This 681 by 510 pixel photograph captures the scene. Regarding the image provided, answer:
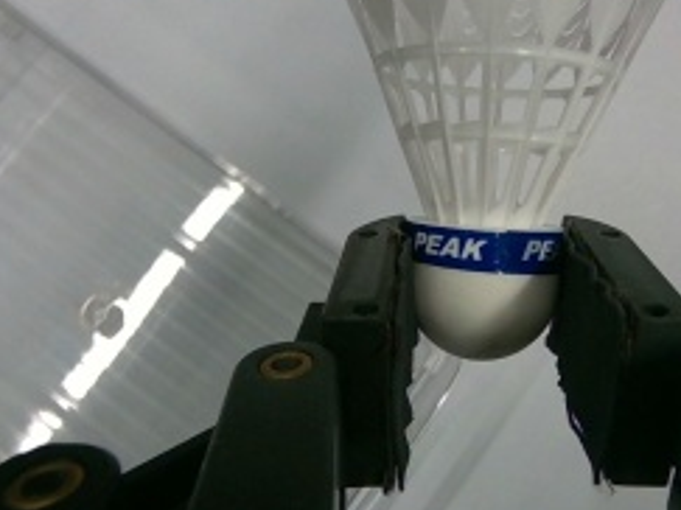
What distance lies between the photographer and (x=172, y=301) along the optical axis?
27.3cm

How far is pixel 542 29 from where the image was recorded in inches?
2.60

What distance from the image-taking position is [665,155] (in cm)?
26.0

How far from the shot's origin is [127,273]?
0.277 m

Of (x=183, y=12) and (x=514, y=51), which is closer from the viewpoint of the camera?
(x=514, y=51)

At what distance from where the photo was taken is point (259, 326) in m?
0.269

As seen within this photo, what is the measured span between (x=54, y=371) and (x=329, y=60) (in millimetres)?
179

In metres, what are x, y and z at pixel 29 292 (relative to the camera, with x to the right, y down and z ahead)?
(-0.131, 0.016, 0.280)

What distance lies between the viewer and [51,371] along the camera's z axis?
27.5 centimetres

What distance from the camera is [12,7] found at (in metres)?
0.297

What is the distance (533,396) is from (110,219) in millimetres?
199

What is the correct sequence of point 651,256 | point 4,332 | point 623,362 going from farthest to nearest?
point 4,332 > point 651,256 > point 623,362

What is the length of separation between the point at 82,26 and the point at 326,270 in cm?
15.8

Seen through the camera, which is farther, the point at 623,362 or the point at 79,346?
the point at 79,346

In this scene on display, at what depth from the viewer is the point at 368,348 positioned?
71 mm

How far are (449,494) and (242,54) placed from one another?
21.4 cm

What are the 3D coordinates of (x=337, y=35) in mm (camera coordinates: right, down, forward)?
(0, -101, 281)

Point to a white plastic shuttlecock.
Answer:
(500, 124)
